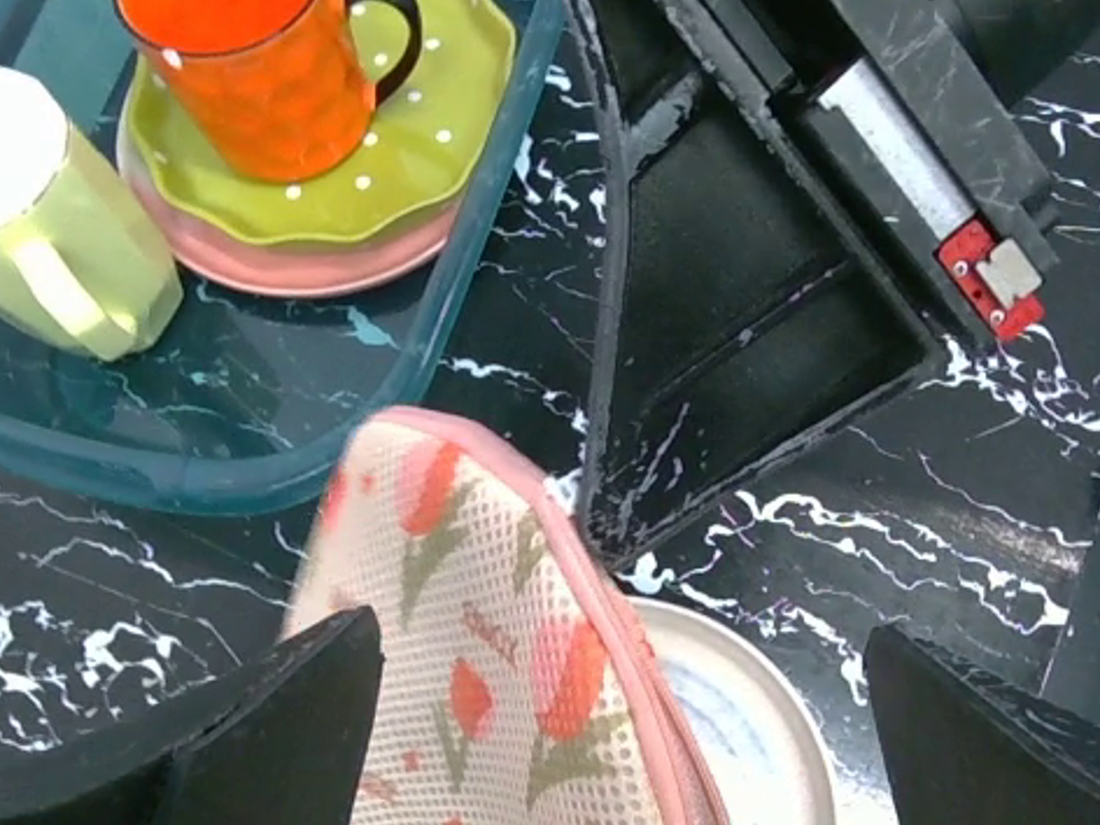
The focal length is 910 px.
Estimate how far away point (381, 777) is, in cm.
24.5
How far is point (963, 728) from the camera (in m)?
0.107
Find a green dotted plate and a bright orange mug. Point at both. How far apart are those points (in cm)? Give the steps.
Green dotted plate: at (411, 164), depth ≈ 45.1 cm
Bright orange mug: at (245, 33), depth ≈ 37.0 cm
Gap in the image plane ≈ 5.3 cm
Depth gap = 45.1 − 37.0 = 8.1 cm
Straight-line distance = √(gap in the image plane² + depth gap²) = √(5.3² + 8.1²) = 9.7 cm
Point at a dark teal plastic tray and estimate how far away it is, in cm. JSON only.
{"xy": [229, 420], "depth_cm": 43.5}
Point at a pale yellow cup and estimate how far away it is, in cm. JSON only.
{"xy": [8, 203], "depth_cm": 33.6}
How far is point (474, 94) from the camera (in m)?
0.462
